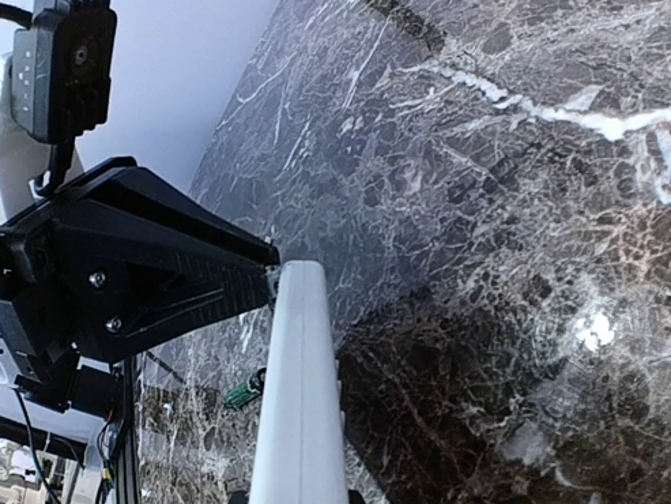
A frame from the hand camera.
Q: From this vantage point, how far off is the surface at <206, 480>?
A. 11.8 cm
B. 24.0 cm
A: B
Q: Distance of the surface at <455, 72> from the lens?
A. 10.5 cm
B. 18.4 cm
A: B
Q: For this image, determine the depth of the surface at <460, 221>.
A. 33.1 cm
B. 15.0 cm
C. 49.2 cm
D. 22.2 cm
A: B
